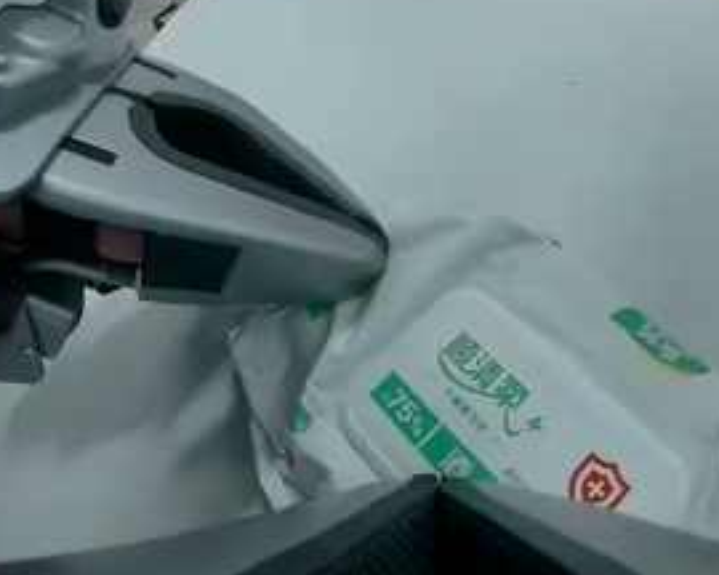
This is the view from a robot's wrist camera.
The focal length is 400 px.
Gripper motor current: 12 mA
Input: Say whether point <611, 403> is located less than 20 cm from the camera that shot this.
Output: yes
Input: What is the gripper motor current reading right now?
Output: 12 mA
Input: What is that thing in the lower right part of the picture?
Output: It's a white pack of wipes with a plastic lid and green Chinese printing.
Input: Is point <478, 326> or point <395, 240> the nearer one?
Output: point <478, 326>
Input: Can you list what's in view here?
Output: a pack of wipes, gripper jaws, a white surface
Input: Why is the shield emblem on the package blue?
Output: The shield emblem isn't blue; it's red.
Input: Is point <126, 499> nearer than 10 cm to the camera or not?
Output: no
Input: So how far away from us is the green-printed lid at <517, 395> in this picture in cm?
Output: 11.1
